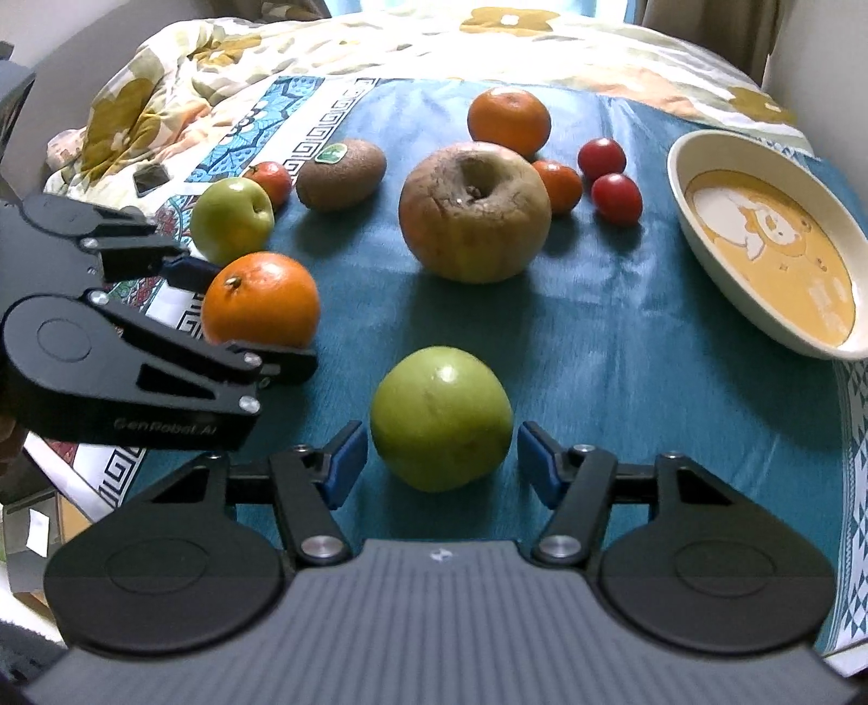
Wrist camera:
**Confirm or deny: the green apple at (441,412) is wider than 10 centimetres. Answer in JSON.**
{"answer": false}

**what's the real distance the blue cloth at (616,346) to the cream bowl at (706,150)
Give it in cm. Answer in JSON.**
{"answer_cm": 18.8}

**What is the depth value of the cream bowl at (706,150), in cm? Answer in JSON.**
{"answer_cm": 23.1}

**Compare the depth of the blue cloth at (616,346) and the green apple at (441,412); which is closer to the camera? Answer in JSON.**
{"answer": "green apple"}

